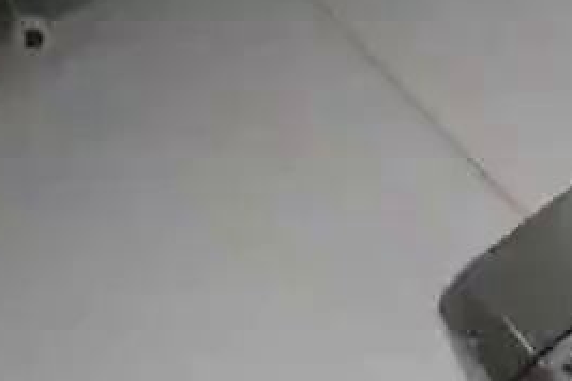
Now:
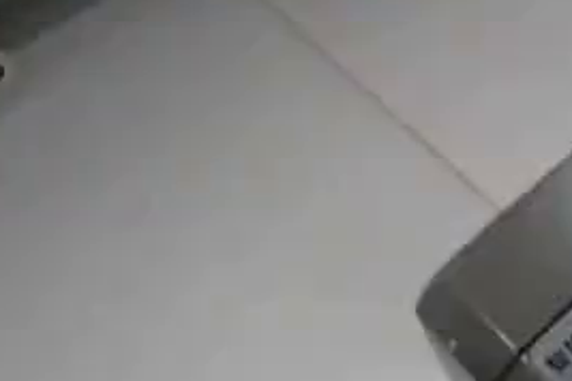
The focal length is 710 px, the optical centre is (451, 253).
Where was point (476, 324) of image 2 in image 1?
[497, 325]
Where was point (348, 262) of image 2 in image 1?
[368, 252]
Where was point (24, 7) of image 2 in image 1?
out of view
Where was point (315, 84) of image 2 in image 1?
[348, 74]
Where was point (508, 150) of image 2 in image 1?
[534, 153]
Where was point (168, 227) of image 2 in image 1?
[193, 205]
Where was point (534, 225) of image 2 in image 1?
[560, 233]
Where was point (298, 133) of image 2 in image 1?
[328, 121]
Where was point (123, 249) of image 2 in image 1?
[148, 223]
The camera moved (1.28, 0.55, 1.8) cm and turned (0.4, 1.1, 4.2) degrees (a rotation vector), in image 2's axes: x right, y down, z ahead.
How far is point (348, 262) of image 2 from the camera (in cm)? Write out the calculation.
Match in image 1: (368, 252)
Lens distortion: small
With the camera's turn undone = (368, 252) rotated by (-0.4, -1.1, -4.2) degrees = (354, 264)
Disparity in x = 354 - 348 = 6 px, too small to triangulate
Depth: about 173.8 cm
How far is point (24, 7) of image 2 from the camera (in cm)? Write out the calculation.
Match in image 1: out of view, so can't triangulate
Depth: about 262.7 cm
